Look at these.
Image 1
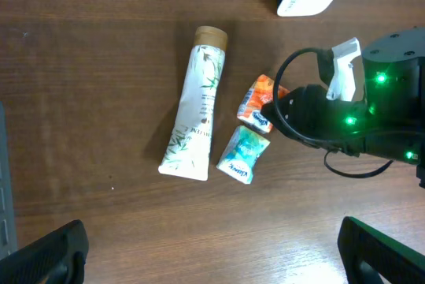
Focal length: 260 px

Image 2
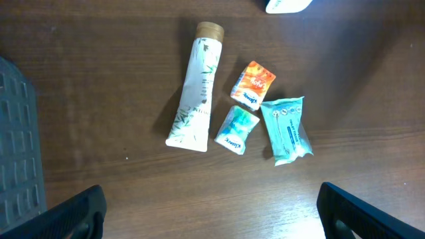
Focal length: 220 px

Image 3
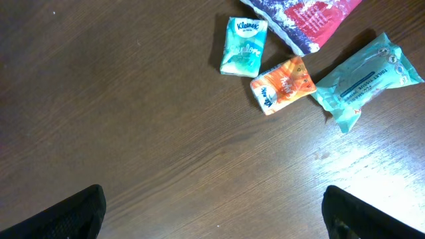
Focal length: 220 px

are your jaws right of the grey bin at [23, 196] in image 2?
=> Yep.
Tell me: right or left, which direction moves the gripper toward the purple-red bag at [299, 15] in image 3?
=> Right.
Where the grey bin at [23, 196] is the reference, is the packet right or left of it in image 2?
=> Right.
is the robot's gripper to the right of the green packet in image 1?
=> Nope.
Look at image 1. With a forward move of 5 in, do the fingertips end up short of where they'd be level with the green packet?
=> Yep.
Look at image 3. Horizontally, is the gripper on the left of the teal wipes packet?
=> Yep.
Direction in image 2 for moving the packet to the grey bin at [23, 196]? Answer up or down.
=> Down.
